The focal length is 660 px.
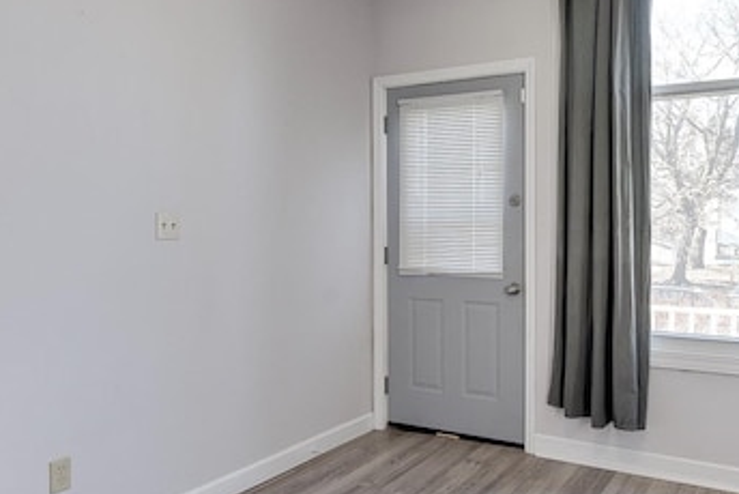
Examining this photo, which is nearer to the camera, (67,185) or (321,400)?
(67,185)

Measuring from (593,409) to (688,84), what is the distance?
1647 millimetres

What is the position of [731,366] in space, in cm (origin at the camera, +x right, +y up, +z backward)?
(169, -56, -289)

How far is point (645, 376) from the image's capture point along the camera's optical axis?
3.08m

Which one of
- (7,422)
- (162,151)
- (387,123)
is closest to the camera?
(7,422)

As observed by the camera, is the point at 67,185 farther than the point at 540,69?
No

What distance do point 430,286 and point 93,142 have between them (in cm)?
198

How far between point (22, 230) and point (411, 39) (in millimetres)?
2351

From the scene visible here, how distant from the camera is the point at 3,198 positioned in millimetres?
2371

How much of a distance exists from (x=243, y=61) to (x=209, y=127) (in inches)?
15.6

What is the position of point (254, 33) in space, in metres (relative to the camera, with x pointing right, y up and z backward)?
(-0.53, 1.03, -3.28)

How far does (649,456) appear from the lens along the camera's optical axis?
3.14 m

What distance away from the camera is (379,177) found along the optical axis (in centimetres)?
404

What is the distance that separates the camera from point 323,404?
372cm

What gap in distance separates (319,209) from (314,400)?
3.40 ft

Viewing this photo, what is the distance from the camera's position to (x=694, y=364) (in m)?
2.99

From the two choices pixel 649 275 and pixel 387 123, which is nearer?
pixel 649 275

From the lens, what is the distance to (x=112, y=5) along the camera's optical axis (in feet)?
8.80

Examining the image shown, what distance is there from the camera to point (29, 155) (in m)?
2.44

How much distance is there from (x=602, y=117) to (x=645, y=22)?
0.49m

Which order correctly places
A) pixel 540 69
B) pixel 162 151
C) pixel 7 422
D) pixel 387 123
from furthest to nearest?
pixel 387 123 > pixel 540 69 > pixel 162 151 > pixel 7 422

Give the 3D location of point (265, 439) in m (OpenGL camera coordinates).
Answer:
(-0.49, -0.94, -3.37)

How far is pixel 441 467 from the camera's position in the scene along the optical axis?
3405mm
